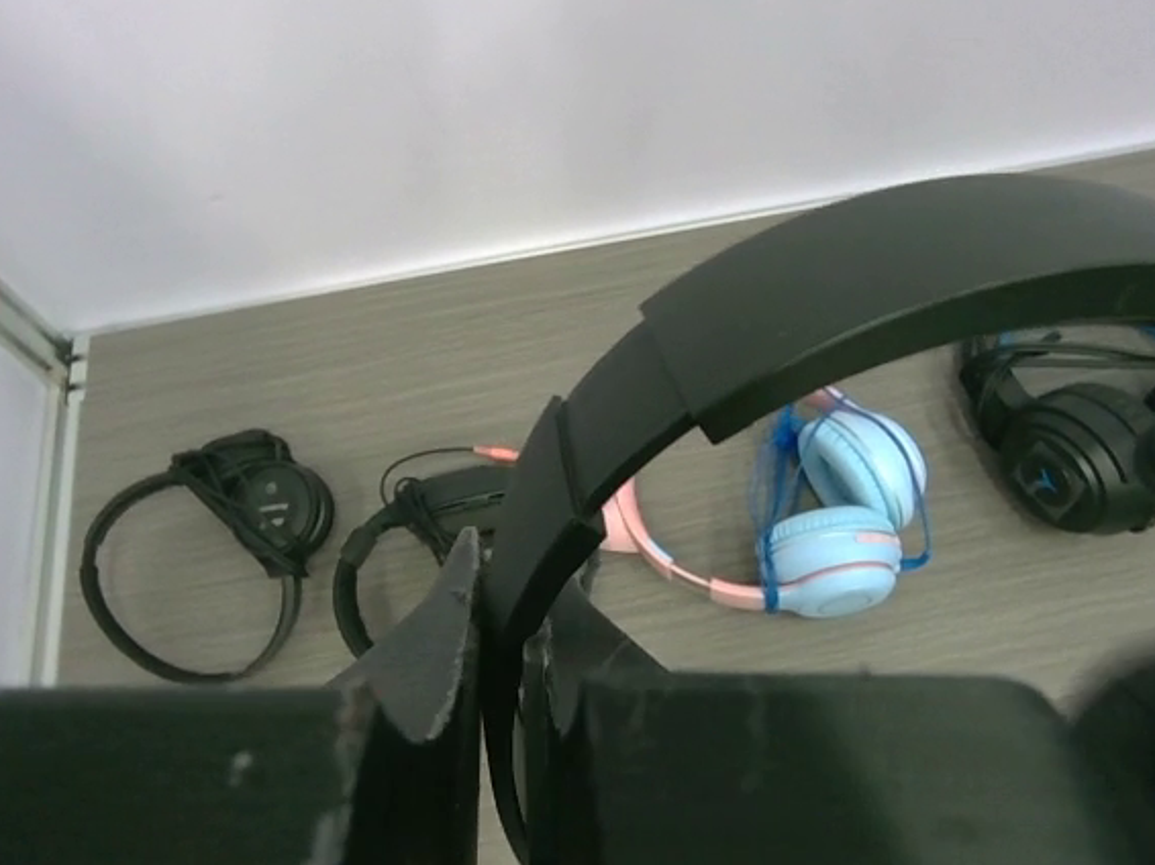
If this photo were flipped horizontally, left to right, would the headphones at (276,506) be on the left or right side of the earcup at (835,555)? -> right
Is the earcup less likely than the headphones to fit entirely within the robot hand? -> no
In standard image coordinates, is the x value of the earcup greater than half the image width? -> yes
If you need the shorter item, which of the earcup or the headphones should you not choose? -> the headphones
